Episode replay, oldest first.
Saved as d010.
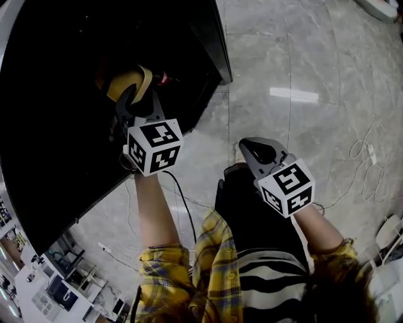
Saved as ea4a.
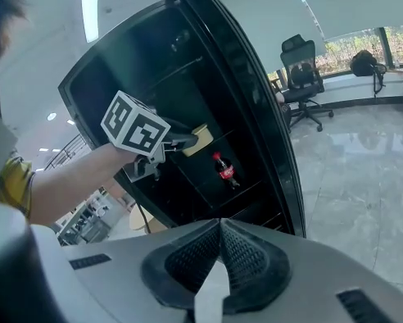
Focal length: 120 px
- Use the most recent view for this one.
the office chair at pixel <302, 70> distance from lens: 100.5cm.
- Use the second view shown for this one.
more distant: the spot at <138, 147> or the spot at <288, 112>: The spot at <288, 112>.
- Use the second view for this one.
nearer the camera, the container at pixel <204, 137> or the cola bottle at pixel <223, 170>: The container.
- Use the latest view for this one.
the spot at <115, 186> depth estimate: 190.9cm.
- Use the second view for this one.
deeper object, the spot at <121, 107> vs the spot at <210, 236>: The spot at <121, 107>.
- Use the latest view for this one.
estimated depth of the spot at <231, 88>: 23.0cm.
